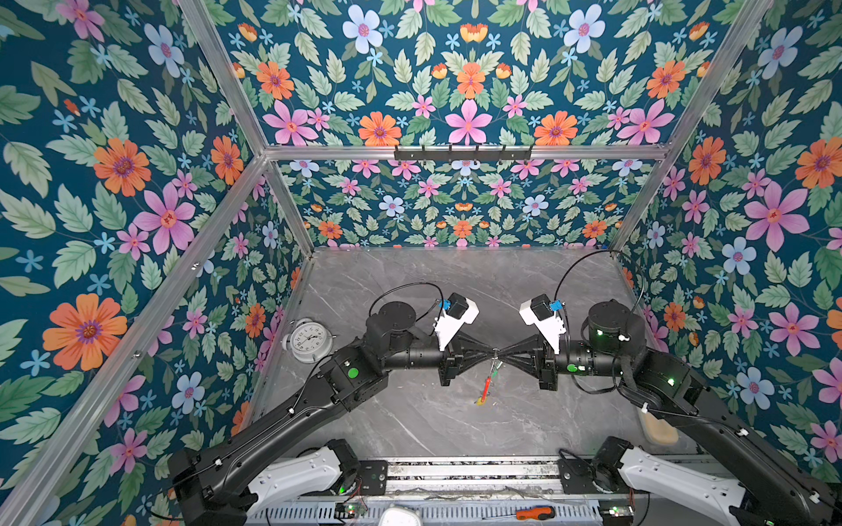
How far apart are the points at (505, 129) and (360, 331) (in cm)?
74.2
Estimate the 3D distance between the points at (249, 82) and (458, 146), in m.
0.564
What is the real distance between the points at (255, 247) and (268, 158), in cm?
26.5
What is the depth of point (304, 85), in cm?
81.7
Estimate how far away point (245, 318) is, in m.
0.908
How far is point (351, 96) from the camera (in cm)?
83.8
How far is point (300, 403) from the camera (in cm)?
45.0
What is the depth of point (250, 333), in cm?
93.1
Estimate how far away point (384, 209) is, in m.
1.130
